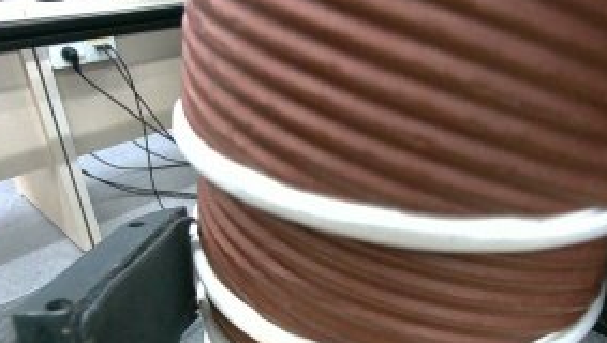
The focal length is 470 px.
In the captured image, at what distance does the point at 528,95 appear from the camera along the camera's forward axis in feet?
0.15

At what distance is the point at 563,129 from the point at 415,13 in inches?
0.83

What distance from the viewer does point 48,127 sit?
1.33 m

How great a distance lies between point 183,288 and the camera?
9.2cm

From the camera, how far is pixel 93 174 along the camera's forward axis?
1855 millimetres

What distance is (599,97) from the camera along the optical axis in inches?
1.90

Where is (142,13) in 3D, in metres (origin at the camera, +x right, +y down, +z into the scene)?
(-0.300, -0.298, 0.931)

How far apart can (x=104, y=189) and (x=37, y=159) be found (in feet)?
1.45

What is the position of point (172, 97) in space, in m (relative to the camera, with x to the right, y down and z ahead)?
(-0.412, -0.235, 1.556)

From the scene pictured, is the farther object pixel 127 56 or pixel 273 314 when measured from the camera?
pixel 127 56

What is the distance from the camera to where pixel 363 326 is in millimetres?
59

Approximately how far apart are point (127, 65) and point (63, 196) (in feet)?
1.42

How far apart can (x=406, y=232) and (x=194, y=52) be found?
1.43 inches

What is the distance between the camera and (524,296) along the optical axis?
0.06m

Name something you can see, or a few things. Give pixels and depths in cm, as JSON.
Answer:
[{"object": "stacked cups", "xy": [408, 299], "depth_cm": 5.6}]

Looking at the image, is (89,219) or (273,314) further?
(89,219)

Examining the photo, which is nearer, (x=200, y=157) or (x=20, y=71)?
(x=200, y=157)

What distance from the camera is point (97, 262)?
2.93 inches
